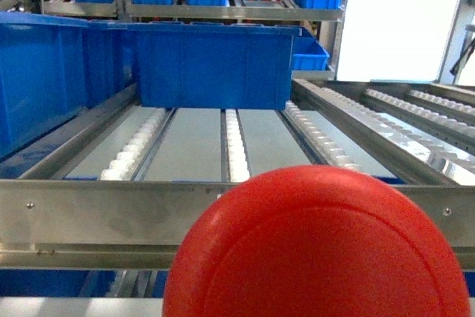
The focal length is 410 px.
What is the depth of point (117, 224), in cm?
39.9
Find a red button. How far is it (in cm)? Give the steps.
Position in the image: (318, 294)
Endpoints: (165, 287), (466, 287)
Size in the image = 466 − 165 = 301 px
Physical size ≈ 5.1 cm
Depth = focal length × physical size / size in the image = 410 × 5.1 / 301 = 6.9 cm
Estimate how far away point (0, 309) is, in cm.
46.9
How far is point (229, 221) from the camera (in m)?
0.066
